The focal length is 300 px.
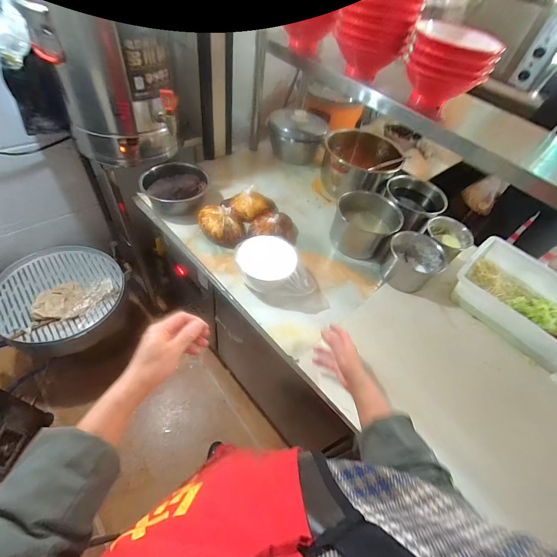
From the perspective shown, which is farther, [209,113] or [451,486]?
[209,113]

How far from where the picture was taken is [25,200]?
43.43 inches

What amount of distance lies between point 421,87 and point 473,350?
2.378 feet

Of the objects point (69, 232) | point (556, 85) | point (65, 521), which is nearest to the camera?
point (65, 521)

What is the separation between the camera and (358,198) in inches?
36.20

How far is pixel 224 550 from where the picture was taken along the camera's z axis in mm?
202

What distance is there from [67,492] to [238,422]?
1.209m

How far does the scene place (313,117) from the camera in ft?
4.228

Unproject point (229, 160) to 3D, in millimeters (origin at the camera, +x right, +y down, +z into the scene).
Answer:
(-215, -518, 1312)

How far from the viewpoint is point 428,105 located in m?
0.786

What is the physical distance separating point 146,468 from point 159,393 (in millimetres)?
286

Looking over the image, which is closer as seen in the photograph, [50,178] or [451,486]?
[451,486]

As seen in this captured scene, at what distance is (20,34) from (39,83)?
0.104 meters

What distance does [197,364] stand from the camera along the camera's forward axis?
1508 millimetres

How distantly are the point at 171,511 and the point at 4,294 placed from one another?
1.308 metres

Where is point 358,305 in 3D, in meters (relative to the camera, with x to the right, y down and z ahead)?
(0.228, 0.078, 0.849)

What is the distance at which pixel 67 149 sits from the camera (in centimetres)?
107.8

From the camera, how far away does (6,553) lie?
262mm

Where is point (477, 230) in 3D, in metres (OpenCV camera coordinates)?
(1.380, -0.335, 2.068)

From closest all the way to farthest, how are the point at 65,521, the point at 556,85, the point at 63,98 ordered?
1. the point at 65,521
2. the point at 63,98
3. the point at 556,85

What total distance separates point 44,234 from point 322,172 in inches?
45.20

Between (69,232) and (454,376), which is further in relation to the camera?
(69,232)

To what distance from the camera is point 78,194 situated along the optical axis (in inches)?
47.51
